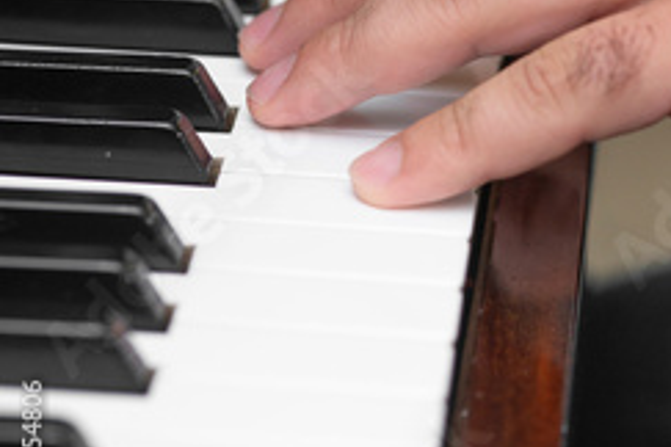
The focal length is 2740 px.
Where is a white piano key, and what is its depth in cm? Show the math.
Location: (313, 302)
Endpoints: (161, 291), (459, 310)
Apparent span = sqrt((459 - 161)^2 + (310 - 291)^2) = 299 px
Physical span: about 5.1 cm
Depth = focal length * physical span / apparent span = 2740 * 5.1 / 299 = 46.7 cm
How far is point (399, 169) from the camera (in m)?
0.490
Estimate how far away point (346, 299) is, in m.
0.469
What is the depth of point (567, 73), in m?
0.491
